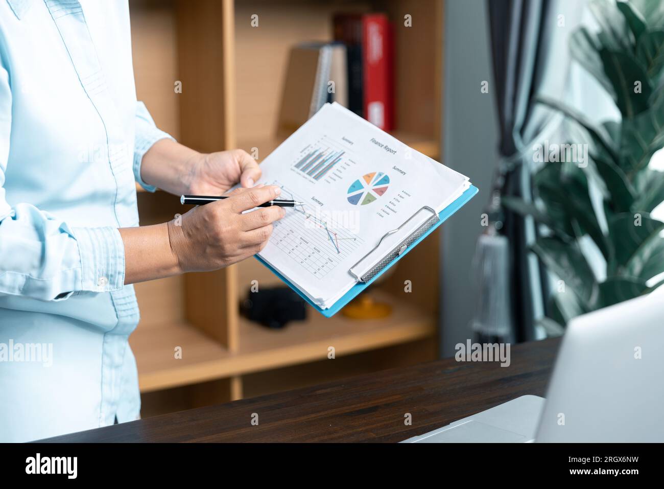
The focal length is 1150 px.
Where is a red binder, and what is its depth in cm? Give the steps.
Pixel: (378, 70)
Opposite edges: (375, 13), (382, 129)
Span in the image = √((382 - 375)² + (129 - 13)²) = 116 px
Real span ≈ 25.3 cm
Distance from the camera = focal length × real span / span in the image = 1150 × 25.3 / 116 = 250.8 cm
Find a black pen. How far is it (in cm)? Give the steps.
Pixel: (221, 198)
Opposite edges: (180, 198), (303, 203)
Span in the image = √((303 - 180)² + (203 - 198)²) = 123 px
Real span ≈ 15.8 cm
Distance from the camera = focal length × real span / span in the image = 1150 × 15.8 / 123 = 147.7 cm
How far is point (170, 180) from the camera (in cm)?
165.0
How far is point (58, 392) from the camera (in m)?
1.471
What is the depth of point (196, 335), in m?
2.451
